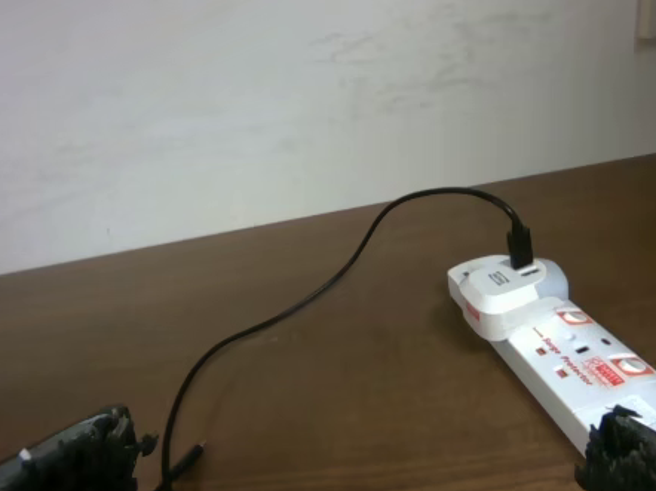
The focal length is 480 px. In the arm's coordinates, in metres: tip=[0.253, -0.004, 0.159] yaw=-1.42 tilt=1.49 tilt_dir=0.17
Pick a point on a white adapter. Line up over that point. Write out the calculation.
White adapter: at (585, 376)
Going straight down, the gripper lands: below the picture
Gap right in the picture ≈ 0.102 m
Gap up in the picture ≈ 0.149 m
Picture right, in the arm's axes = (cos(yaw), sin(yaw)) = (cos(-1.42), sin(-1.42)) = (0.150, -0.989)
Picture up, in the arm's axes = (-sin(yaw), cos(yaw)) = (0.989, 0.150)
Move = gap right × picture right + gap up × picture up = 0.102 × (0.150, -0.989) + 0.149 × (0.989, 0.150) = (0.163, -0.079) m
Target = tip + move = (0.253, -0.004) + (0.163, -0.079) = (0.416, -0.083) m
Length of the move = √(0.163² + (-0.079)²) = 0.181 m
Lined up already (within 0.02 m)? 0.181 ≥ 0.02, so no
